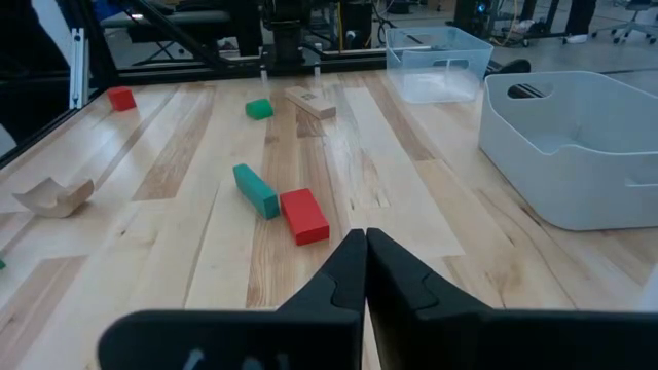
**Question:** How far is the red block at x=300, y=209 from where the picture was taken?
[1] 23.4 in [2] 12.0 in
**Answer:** [2]

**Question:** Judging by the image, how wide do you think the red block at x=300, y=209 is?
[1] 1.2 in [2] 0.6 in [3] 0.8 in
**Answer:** [1]

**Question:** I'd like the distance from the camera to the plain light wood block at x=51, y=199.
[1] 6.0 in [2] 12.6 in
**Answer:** [2]

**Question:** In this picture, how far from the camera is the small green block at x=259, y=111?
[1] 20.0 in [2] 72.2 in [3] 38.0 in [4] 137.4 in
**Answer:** [1]

